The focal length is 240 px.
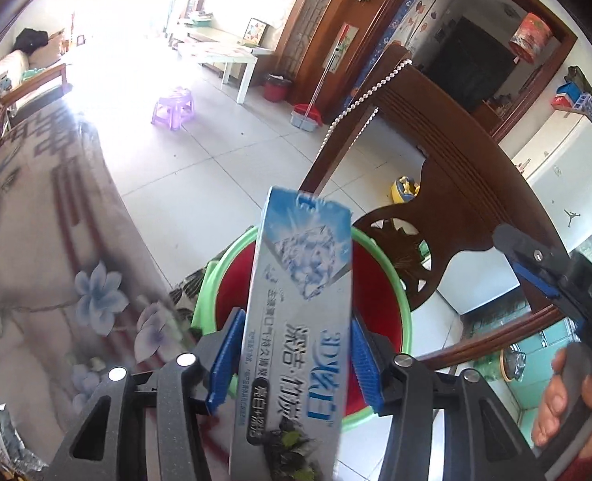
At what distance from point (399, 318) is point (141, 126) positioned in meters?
1.81

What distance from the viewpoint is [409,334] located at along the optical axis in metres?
0.26

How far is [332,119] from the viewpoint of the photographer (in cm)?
200.1

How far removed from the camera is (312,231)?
0.12 meters

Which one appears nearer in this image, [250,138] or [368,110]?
[368,110]

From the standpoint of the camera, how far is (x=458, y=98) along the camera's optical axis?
7.851ft

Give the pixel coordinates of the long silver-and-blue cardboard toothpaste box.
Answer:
[299, 336]

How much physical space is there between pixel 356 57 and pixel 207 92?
1297mm

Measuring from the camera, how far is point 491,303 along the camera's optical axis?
117.8 centimetres

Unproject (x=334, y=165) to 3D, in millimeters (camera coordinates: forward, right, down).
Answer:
(368, 60, -118)

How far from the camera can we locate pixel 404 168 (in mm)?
2146

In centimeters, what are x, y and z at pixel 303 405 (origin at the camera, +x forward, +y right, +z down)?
(8.0, 0.3, 6.5)

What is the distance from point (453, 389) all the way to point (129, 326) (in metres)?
0.21

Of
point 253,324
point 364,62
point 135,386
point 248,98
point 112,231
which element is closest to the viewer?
point 135,386

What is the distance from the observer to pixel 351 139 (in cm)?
33.3

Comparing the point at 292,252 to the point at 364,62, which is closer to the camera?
the point at 292,252

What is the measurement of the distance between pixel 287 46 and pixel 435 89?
2218 millimetres

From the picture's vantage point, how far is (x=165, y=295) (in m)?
0.20

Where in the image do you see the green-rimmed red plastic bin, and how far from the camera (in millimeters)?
(378,280), 312 millimeters
